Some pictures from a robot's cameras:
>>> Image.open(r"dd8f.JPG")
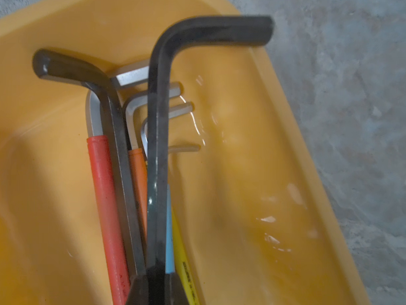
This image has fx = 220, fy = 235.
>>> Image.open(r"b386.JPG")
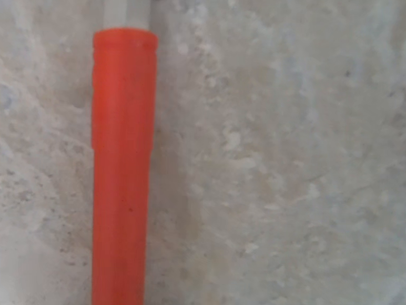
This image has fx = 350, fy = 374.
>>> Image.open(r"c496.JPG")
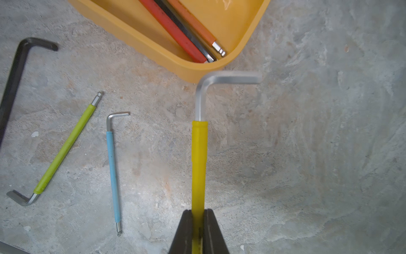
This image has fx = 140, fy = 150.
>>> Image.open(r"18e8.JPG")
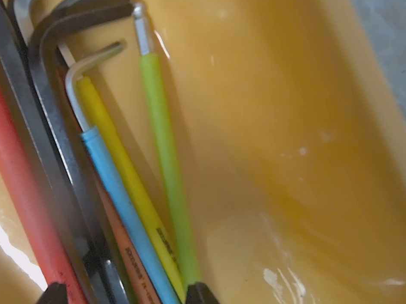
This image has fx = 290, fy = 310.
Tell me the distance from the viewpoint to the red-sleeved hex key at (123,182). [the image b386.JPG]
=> Its depth is about 0.080m.
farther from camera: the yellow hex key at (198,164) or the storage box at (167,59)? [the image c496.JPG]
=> The storage box, I'd say.
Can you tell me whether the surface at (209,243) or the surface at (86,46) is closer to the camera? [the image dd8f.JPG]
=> Closer: the surface at (86,46)
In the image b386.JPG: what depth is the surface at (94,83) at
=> Looks like 0.082m.
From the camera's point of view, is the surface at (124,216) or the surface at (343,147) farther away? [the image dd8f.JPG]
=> I'd go with the surface at (343,147).
